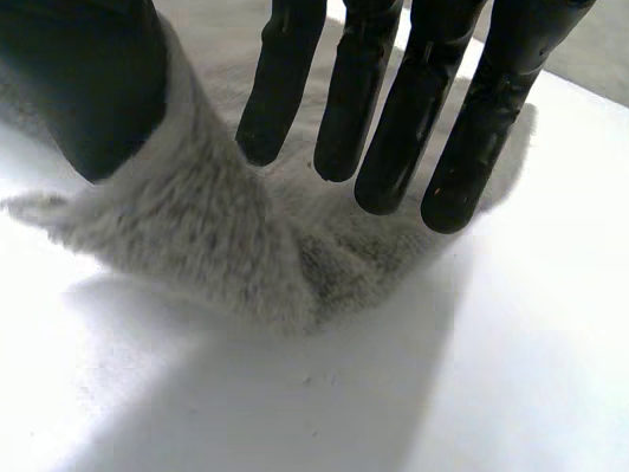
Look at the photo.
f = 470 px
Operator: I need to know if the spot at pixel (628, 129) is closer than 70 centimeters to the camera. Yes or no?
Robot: Yes.
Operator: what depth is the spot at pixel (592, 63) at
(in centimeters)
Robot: 53.3 centimeters.
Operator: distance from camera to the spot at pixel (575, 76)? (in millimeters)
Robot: 548 millimeters.
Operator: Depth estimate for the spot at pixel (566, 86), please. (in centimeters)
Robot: 51.2 centimeters.
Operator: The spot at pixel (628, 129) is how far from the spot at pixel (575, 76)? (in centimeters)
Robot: 11.4 centimeters.
